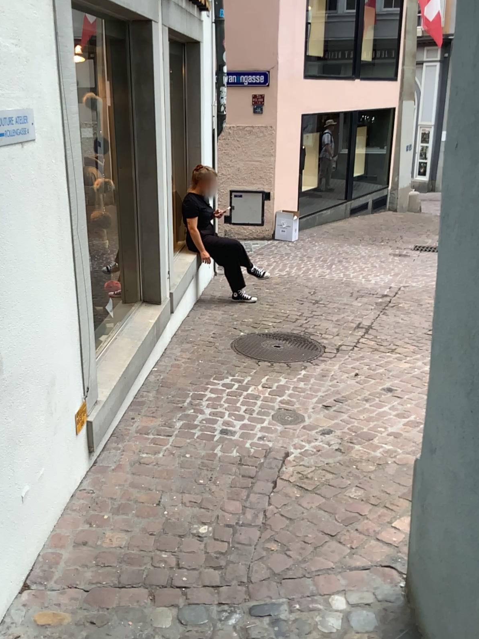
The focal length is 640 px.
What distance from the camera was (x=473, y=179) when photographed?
1.59 meters

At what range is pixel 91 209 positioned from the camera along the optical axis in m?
4.13

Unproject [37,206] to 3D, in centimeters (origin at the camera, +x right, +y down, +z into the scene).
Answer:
(-76, -42, 239)

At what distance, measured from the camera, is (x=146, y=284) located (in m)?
4.66

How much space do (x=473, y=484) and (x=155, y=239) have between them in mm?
3315

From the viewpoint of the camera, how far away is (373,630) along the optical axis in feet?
7.08

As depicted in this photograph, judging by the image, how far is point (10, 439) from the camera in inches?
85.5

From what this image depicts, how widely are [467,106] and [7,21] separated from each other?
1454 millimetres

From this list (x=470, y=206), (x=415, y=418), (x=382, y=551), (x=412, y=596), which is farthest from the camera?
(x=415, y=418)

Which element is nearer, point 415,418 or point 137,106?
point 415,418

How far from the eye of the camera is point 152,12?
403cm

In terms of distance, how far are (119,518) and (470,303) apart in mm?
1788

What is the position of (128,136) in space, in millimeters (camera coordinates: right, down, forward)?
(-745, -1224, 4261)

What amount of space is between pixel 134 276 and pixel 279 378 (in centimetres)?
127

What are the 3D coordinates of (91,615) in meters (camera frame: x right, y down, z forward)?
(-0.50, 1.01, 2.22)

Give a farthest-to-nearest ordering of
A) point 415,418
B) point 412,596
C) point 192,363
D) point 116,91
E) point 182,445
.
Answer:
point 192,363
point 116,91
point 415,418
point 182,445
point 412,596

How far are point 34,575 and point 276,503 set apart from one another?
1065 millimetres

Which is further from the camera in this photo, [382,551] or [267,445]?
[267,445]

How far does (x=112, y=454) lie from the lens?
3290mm

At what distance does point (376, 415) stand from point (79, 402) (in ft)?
5.64

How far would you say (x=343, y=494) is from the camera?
295 cm

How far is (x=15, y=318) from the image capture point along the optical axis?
7.19 ft
